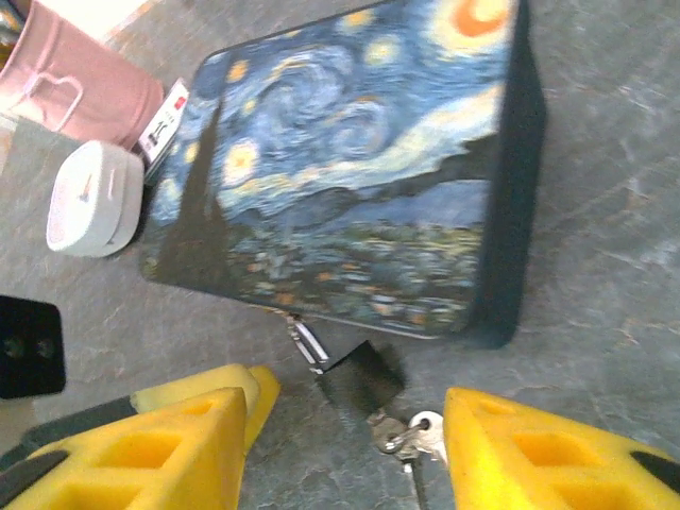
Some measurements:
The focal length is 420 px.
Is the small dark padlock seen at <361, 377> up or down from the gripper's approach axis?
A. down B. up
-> A.
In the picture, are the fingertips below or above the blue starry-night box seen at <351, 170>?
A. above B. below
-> B.
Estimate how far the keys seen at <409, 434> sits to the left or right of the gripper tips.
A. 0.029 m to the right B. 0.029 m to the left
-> A.
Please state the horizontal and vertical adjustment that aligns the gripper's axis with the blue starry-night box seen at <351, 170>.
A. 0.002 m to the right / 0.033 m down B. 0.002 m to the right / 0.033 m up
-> B.
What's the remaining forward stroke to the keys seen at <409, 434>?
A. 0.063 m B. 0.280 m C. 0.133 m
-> A.
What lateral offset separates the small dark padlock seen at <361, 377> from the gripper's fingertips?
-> 0.007 m to the right.
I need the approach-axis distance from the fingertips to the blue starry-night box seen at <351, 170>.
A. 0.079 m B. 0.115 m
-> A.
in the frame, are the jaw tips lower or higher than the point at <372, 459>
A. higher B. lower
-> A.
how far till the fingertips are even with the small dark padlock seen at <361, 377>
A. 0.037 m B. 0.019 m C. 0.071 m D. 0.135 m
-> C.
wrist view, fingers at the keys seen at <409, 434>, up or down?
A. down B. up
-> A.
